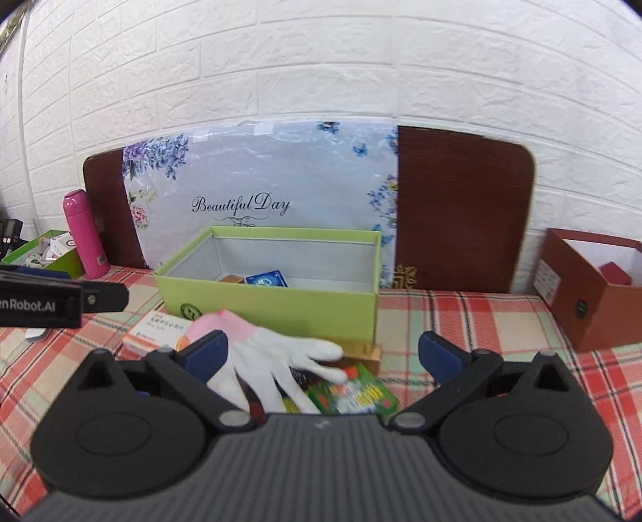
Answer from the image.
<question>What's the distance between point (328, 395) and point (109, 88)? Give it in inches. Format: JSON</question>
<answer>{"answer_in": 25.8}</answer>
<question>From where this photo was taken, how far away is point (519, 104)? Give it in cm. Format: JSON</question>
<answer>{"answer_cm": 32.1}</answer>
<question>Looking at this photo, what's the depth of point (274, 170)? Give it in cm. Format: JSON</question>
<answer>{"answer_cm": 41.6}</answer>
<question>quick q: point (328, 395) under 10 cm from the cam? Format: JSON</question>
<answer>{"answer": false}</answer>
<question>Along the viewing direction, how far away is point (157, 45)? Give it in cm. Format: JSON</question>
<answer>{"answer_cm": 36.4}</answer>
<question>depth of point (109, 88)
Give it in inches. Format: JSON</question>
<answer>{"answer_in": 16.1}</answer>
